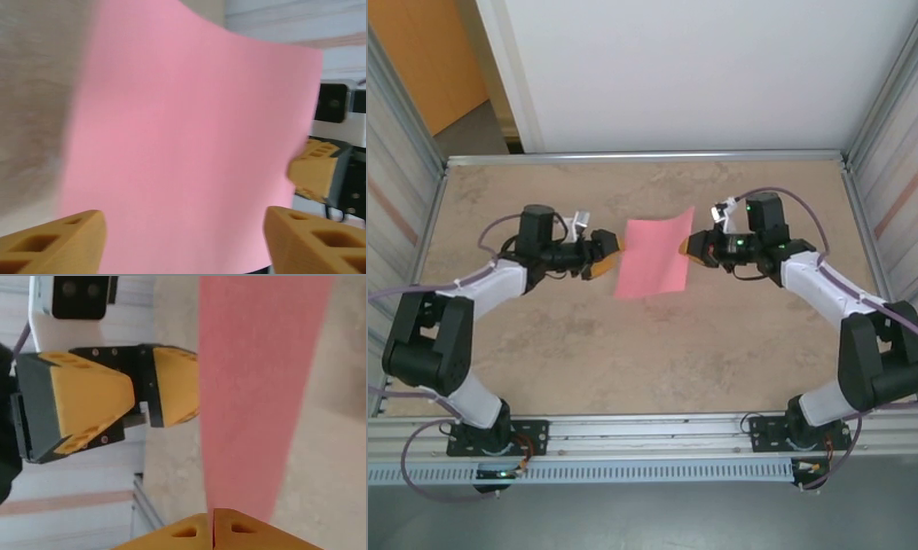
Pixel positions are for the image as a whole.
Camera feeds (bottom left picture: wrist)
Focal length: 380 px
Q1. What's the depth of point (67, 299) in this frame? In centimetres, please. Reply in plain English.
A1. From the viewpoint of this photo, point (67, 299) is 25 cm away.

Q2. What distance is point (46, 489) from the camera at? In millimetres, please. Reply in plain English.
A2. Looking through the camera, point (46, 489) is about 778 mm away.

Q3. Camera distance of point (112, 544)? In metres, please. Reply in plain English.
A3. Along the camera's viewing axis, point (112, 544) is 0.86 m out.

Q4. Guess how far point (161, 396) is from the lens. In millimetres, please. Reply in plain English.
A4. The range from the camera to point (161, 396) is 281 mm.

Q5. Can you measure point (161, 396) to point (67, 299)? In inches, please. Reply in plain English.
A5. As the crow flies, point (161, 396) to point (67, 299) is 4 in.

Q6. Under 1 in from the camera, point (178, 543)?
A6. No.

